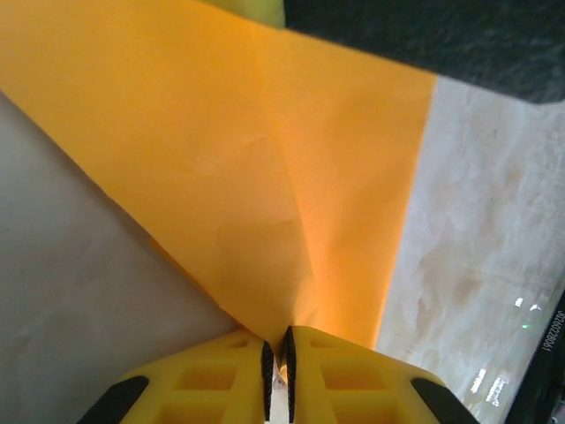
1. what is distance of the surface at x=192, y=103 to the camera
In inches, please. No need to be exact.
Relative to the camera, the surface at x=192, y=103 sits at a depth of 3 inches.
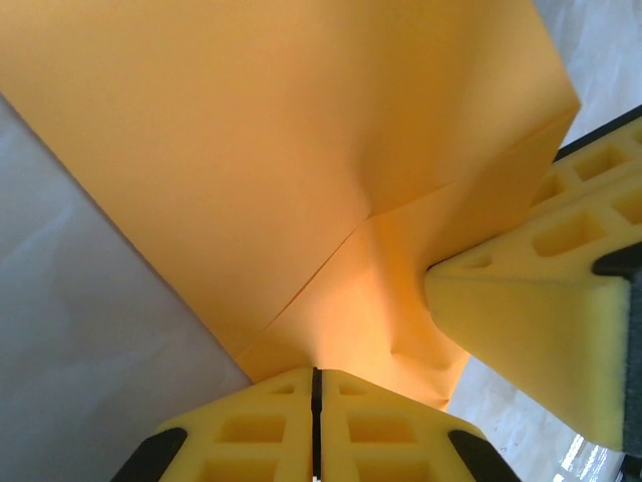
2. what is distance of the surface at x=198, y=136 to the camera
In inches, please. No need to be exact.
Relative to the camera, the surface at x=198, y=136 sits at a depth of 3 inches.
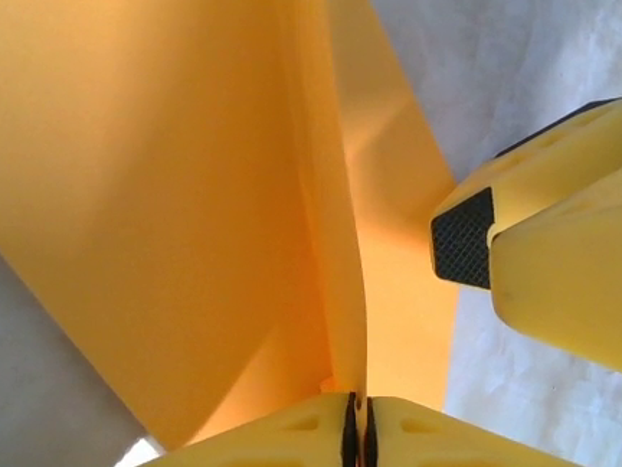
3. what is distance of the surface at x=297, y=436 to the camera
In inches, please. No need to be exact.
Relative to the camera, the surface at x=297, y=436 sits at a depth of 3 inches.
